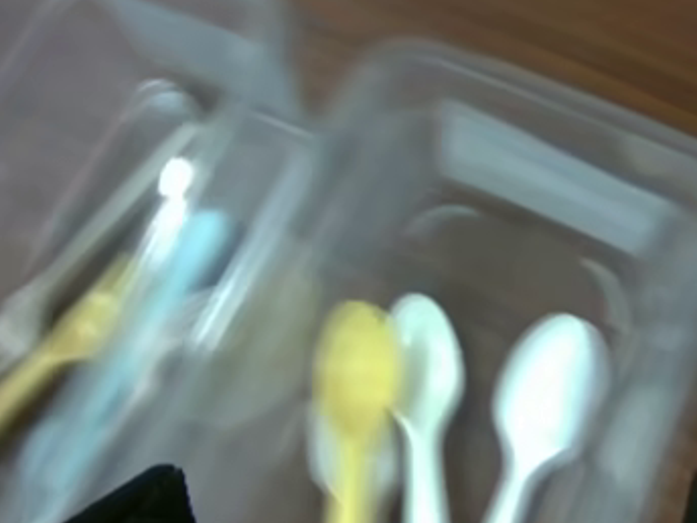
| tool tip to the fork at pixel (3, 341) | 29.0cm |
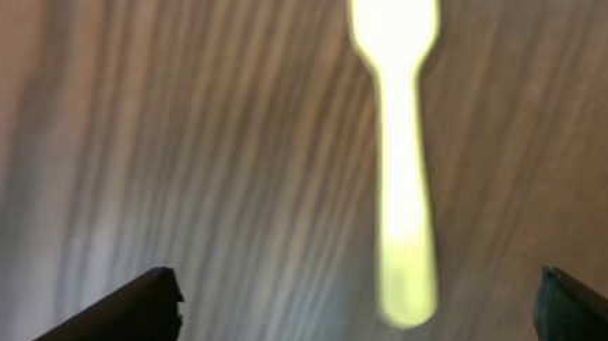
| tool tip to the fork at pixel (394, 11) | 8.2cm |
